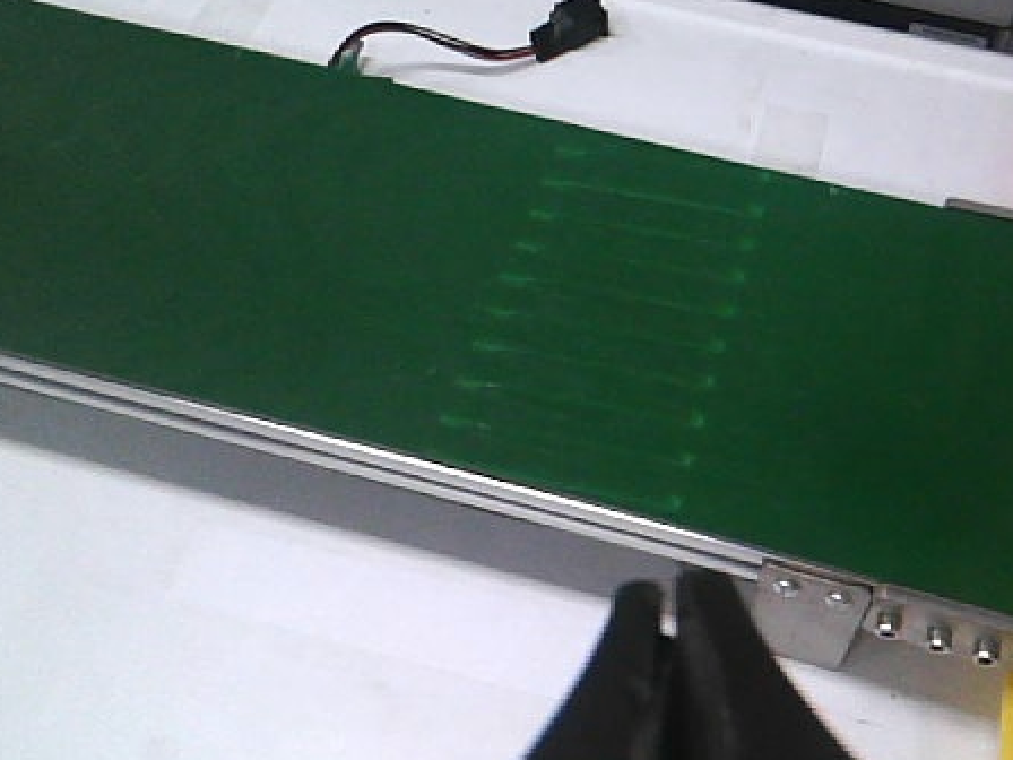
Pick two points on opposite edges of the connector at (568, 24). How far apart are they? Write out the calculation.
Physical span ≈ 3.9 cm
Endpoints: (531, 42), (603, 9)
Apparent span = √((603 − 531)² + (42 − 9)²) = 79 px
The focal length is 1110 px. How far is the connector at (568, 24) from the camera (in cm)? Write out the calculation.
Depth = focal length × physical span / apparent span = 1110 × 3.9 / 79 = 54.8 cm
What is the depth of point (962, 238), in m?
0.392
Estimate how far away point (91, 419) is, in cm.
42.5
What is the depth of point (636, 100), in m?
0.527
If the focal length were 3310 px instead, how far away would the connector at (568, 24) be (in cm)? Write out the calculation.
Depth = focal length × physical span / apparent span = 3310 × 3.9 / 79 = 163.4 cm
